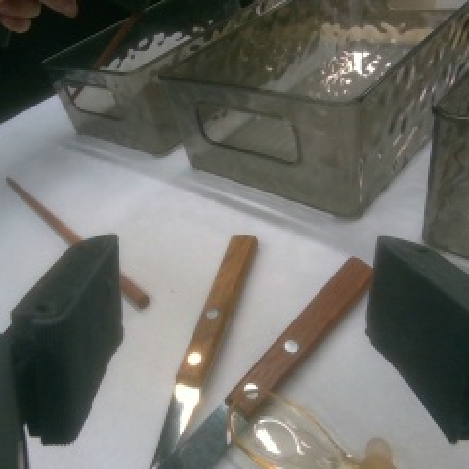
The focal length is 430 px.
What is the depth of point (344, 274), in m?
0.210
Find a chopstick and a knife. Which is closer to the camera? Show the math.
Chopstick: at (135, 298), depth ≈ 24.2 cm
Knife: at (292, 342), depth ≈ 19.0 cm
Comparison: 19.0 < 24.2
Closer: knife
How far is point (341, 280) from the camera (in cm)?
20.8
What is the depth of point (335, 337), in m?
0.199
